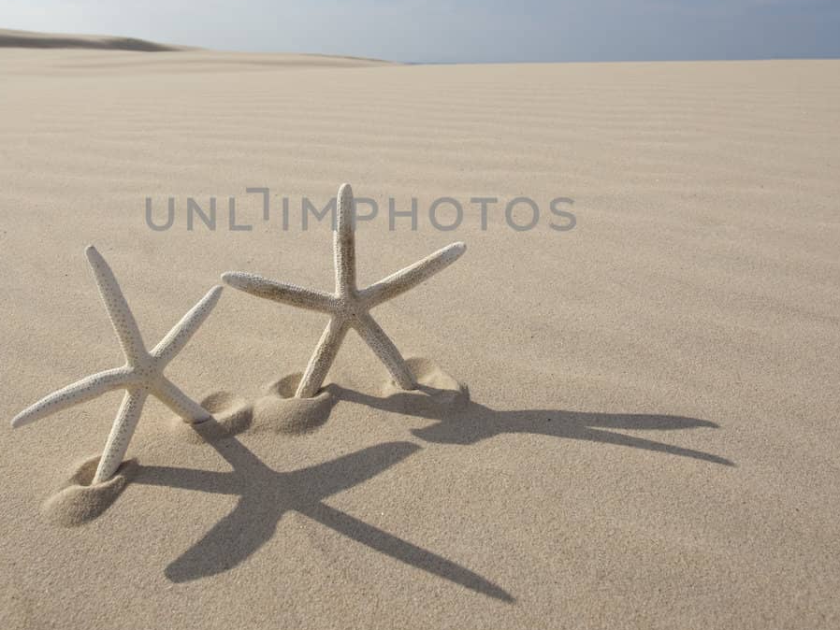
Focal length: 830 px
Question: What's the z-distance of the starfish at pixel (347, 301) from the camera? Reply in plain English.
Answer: The starfish at pixel (347, 301) is at a depth of 0.487 meters.

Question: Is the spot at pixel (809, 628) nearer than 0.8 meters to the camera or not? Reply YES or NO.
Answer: YES.

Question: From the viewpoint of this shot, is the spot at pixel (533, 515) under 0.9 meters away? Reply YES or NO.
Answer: YES.

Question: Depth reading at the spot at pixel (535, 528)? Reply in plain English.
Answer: In camera coordinates, the spot at pixel (535, 528) has a depth of 0.397 meters.

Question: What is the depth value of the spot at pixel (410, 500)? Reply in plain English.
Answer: The depth of the spot at pixel (410, 500) is 0.415 meters.

